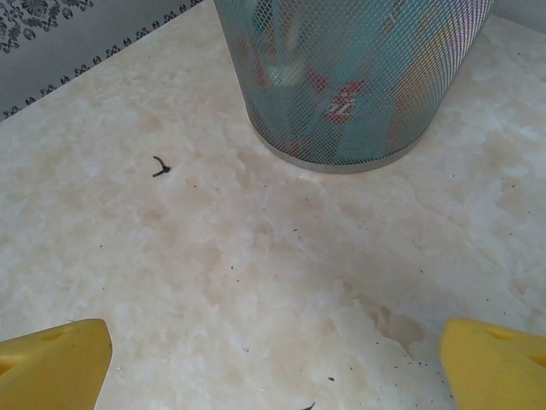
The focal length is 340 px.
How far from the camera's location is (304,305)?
290 mm

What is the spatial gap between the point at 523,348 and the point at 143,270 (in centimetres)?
30.5

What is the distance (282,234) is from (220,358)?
0.399 feet

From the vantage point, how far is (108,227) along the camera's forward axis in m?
0.345

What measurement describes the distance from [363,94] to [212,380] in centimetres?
25.0

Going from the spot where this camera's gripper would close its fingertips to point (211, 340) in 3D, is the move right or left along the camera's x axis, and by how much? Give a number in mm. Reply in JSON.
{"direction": "left", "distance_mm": 53}

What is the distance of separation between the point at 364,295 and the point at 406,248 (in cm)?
6.0

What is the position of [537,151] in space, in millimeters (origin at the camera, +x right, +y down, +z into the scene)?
(274, -59, 344)

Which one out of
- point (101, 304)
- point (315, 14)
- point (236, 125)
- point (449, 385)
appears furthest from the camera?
point (236, 125)

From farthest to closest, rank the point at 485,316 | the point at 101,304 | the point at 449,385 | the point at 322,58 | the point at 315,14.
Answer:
the point at 101,304
the point at 485,316
the point at 449,385
the point at 322,58
the point at 315,14

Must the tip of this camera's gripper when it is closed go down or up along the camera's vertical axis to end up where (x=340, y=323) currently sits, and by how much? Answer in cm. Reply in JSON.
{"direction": "down", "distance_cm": 6.1}

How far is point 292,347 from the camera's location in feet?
0.901

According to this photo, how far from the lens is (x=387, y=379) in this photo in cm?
25.7

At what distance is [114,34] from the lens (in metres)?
0.539

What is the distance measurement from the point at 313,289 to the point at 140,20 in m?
0.531

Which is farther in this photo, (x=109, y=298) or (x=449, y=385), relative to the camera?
(x=109, y=298)

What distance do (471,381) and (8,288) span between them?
39.0cm

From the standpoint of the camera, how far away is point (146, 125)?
411mm

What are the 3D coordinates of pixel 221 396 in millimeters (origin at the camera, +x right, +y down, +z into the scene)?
(-41, 147, 261)

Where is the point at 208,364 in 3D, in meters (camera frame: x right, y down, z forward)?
(-0.053, 0.127, 0.274)

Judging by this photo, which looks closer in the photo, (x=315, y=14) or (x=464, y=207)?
(x=315, y=14)

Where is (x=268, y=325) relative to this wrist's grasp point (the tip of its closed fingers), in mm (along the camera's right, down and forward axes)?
(-5, 63, 191)

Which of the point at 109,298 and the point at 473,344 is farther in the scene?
the point at 109,298

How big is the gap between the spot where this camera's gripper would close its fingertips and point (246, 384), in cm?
20.1

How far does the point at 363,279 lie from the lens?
0.296m

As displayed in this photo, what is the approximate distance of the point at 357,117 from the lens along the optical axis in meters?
0.269

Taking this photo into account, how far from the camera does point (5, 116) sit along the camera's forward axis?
1.632 ft
